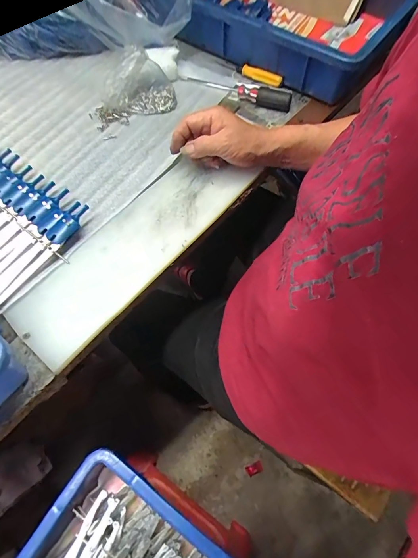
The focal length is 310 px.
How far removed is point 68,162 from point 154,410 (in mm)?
702

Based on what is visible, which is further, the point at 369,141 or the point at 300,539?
the point at 300,539

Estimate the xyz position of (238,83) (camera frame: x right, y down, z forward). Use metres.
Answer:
(0.046, -0.304, 0.490)

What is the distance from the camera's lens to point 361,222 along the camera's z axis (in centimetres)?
18.7

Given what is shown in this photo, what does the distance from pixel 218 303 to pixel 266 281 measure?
15.6 centimetres

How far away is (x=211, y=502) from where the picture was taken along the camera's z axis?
803 millimetres

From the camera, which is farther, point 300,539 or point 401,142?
point 300,539

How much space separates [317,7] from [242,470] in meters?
1.044

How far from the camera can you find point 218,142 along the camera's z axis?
0.350 metres

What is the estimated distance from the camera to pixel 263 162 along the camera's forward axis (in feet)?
1.263

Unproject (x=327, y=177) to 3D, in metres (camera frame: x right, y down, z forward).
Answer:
(0.096, -0.082, 0.256)

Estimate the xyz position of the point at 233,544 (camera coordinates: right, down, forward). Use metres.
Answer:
(0.058, 0.624, 0.740)

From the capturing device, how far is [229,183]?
38.9 centimetres

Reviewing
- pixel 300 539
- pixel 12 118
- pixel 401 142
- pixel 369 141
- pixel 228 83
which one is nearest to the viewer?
pixel 401 142

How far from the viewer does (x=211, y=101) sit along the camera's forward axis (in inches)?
18.75

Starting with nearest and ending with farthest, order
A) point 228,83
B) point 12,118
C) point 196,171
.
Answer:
point 196,171 < point 12,118 < point 228,83

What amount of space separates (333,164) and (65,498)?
1.399 ft

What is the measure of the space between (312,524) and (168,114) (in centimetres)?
97.6

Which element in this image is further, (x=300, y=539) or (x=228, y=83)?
(x=300, y=539)

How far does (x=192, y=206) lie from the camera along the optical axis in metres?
0.383

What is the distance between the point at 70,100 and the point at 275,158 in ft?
1.044

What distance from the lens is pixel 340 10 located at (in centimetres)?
54.5

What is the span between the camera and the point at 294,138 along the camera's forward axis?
1.210ft
